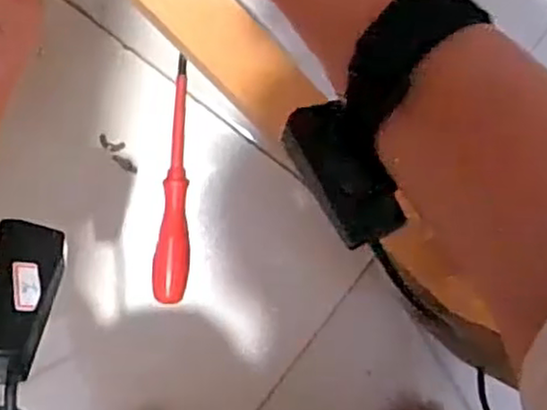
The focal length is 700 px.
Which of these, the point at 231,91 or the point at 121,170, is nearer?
the point at 231,91

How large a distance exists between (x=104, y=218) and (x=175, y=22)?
180 mm

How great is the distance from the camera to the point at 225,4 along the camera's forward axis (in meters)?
0.434

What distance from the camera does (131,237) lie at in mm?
549

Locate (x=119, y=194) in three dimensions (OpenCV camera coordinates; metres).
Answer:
(-0.120, -0.008, 0.543)

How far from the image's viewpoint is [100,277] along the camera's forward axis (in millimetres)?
547

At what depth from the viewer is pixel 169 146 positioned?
54.1 centimetres

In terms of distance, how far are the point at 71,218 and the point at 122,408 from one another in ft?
0.509

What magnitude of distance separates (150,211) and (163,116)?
2.94 inches

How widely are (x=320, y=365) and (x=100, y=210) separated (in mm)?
214

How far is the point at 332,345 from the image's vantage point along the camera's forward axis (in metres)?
0.564

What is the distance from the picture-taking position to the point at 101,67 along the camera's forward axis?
530 millimetres

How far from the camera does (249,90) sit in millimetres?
450

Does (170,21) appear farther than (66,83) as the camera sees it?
No

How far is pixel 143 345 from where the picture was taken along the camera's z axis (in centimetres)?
55.3

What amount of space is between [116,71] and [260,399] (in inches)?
11.01

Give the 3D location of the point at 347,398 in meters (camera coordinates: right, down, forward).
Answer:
(0.060, 0.157, 0.567)

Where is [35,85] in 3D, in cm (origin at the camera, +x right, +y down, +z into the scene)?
(-17.9, -9.0, 52.4)

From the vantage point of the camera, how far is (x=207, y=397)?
0.557m

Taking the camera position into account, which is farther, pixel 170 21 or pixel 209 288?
pixel 209 288

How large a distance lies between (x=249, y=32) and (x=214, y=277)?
0.671 ft
